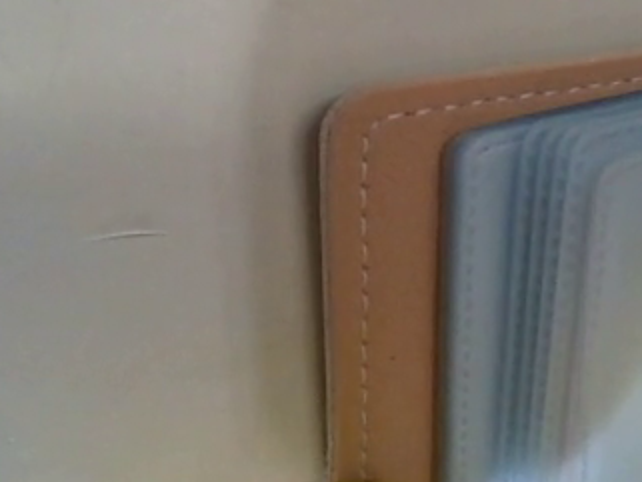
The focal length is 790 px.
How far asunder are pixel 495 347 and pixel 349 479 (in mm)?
23

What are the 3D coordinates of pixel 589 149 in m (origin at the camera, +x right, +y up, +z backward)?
(0.027, 0.009, -0.077)

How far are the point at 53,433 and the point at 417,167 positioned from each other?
0.142 feet

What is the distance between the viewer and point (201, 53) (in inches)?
2.70

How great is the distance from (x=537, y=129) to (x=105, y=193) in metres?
0.042

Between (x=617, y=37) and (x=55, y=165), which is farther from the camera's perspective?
(x=617, y=37)

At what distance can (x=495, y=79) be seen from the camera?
79 millimetres

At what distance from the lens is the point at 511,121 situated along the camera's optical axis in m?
0.079

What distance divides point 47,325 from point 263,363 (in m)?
0.023

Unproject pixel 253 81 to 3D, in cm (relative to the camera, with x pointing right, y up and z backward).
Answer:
(-0.6, 1.4, -7.1)

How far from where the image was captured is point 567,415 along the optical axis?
91 millimetres

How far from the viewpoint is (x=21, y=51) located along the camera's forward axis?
0.063 metres

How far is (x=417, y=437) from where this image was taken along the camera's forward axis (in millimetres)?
89

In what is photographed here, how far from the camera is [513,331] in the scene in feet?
0.277

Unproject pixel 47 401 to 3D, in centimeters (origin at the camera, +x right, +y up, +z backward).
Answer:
(-2.6, -1.5, -7.5)

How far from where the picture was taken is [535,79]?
81 mm

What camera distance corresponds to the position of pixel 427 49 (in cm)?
7.8

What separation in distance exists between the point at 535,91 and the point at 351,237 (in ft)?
0.082

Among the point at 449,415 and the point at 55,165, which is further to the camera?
the point at 449,415
